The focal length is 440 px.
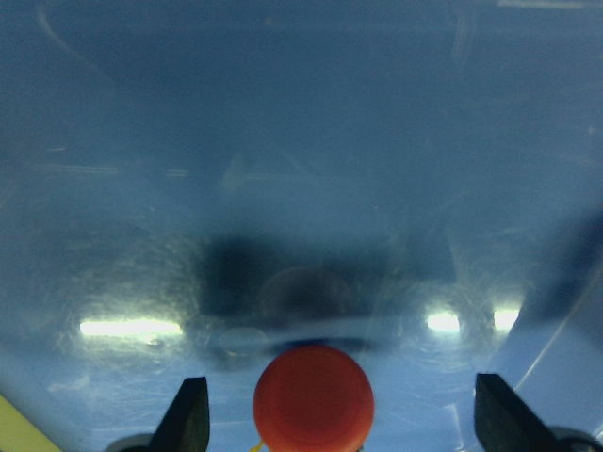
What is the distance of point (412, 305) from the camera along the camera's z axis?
0.141 m

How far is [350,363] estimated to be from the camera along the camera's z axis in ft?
0.457

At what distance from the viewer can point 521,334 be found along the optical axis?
6.18 inches

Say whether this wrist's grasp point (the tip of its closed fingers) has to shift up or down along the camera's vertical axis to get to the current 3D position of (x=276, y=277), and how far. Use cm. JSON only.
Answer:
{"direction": "up", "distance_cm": 4.3}

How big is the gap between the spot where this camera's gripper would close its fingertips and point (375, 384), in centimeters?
2.1

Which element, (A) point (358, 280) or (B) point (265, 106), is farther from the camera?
(A) point (358, 280)

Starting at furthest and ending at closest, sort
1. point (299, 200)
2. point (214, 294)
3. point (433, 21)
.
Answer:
1. point (214, 294)
2. point (299, 200)
3. point (433, 21)

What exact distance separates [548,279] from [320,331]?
75mm

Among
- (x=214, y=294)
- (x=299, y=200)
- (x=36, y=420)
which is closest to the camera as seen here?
(x=299, y=200)

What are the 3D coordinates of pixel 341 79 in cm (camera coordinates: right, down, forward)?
(0.7, -3.0, 9.0)

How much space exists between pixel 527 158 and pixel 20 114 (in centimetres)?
11.5

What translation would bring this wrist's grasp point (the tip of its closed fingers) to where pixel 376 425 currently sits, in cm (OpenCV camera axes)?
(2.0, 3.2, 3.6)

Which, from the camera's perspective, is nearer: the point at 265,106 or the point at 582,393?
the point at 265,106

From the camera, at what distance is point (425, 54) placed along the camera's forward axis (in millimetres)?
88

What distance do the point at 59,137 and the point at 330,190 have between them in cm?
6.2

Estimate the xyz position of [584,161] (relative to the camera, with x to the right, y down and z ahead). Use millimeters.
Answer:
(69, -16, 108)

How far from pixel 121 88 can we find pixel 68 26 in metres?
0.014

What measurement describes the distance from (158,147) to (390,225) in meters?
0.062

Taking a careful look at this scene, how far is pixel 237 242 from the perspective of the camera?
0.118 meters

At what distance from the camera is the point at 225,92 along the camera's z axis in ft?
0.296

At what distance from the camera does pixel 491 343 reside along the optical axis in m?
0.159

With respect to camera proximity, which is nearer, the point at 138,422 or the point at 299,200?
the point at 299,200

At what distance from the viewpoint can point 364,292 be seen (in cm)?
13.5

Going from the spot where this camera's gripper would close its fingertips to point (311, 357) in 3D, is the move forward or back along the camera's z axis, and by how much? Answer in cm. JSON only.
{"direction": "back", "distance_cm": 2.1}

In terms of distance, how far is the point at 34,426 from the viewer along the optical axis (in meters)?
0.171

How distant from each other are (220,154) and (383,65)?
0.041 meters

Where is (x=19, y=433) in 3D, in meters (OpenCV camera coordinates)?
(-0.107, 0.078, 0.161)
